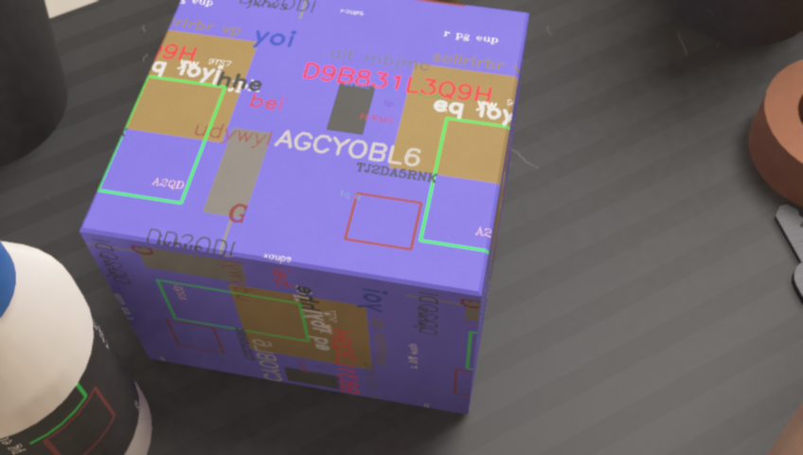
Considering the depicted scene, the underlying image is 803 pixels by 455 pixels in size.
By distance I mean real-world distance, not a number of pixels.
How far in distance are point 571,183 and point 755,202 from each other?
0.061m

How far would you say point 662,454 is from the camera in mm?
279

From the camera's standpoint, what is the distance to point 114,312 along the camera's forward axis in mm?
307

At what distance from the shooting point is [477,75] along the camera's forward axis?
260 mm

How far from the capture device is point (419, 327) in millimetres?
244

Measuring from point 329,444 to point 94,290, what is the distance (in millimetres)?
93

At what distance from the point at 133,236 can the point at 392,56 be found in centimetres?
8.4

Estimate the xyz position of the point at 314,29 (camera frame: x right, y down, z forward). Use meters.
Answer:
(-0.024, -0.055, 0.270)

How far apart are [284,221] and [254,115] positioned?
1.36 inches

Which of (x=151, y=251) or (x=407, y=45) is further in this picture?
(x=407, y=45)

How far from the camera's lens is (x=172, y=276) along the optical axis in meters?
0.247

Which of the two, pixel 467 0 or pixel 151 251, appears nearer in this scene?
pixel 151 251

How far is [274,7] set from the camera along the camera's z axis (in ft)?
0.901

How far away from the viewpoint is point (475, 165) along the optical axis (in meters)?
0.244

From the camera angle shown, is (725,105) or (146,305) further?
(725,105)

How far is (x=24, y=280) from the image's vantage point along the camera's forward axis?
0.703 feet

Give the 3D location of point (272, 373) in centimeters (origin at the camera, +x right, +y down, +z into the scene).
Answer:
(-3.8, 4.3, 28.8)
